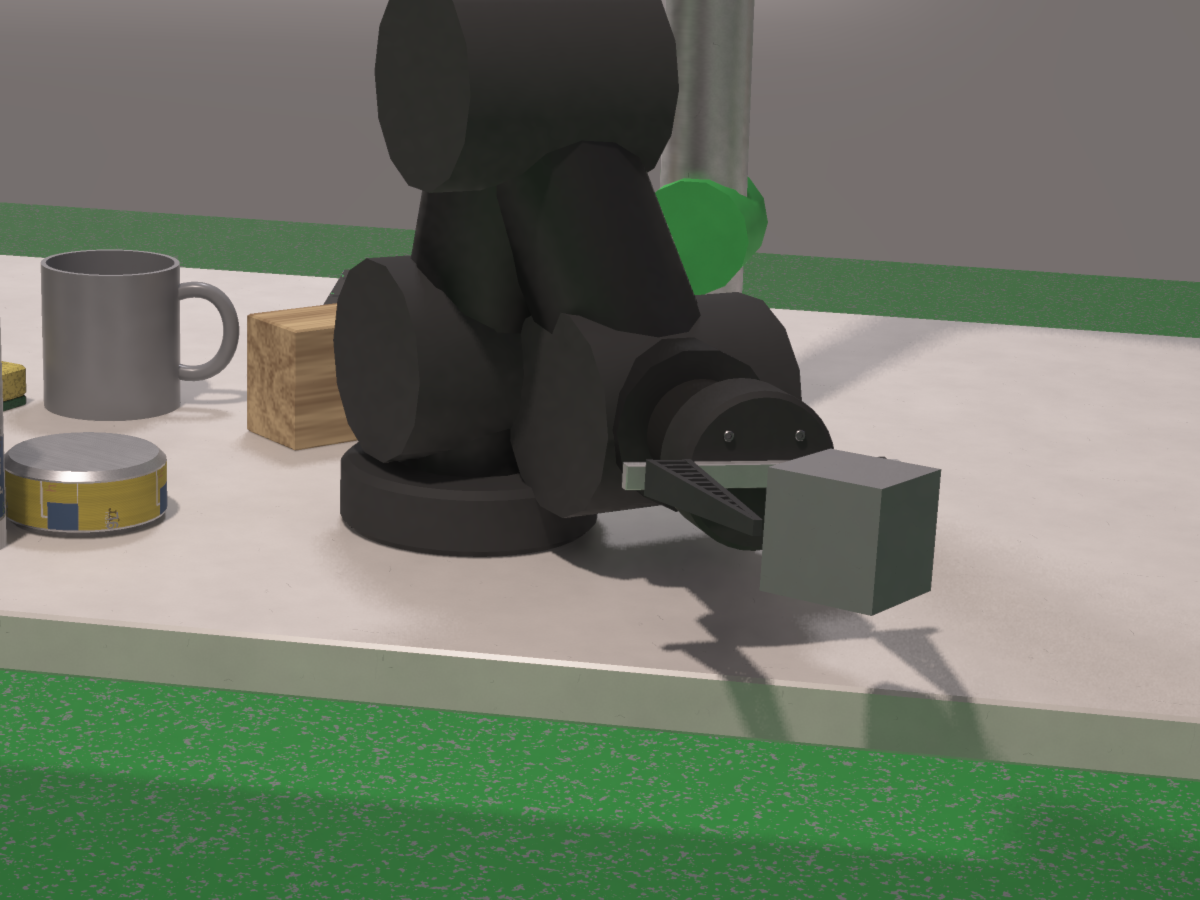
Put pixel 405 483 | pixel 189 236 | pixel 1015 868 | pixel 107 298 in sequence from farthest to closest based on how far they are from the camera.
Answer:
pixel 189 236 > pixel 1015 868 > pixel 107 298 > pixel 405 483

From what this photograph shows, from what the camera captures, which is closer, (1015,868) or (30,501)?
(30,501)

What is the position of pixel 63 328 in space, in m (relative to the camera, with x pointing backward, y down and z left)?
(-1.407, -0.073, 0.323)

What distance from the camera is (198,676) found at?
1.08 m

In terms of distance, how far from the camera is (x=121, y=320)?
140.2 cm

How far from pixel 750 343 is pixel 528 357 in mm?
112

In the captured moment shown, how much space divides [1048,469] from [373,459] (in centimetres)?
42.2

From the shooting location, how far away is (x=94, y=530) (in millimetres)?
1193

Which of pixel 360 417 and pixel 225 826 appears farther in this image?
pixel 225 826

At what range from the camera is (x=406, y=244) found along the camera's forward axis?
564.5 centimetres

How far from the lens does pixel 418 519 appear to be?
1187mm

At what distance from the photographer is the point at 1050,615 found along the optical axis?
114.1 centimetres

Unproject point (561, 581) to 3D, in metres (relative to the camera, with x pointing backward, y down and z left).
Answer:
(-1.161, 0.065, 0.019)

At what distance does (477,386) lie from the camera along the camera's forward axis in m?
1.18

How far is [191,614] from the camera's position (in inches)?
43.02

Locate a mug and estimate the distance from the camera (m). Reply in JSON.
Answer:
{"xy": [121, 334], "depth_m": 1.404}

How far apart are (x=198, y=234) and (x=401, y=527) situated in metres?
4.59

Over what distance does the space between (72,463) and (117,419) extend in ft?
0.72

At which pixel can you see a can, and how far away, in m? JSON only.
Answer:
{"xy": [85, 484], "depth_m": 1.185}
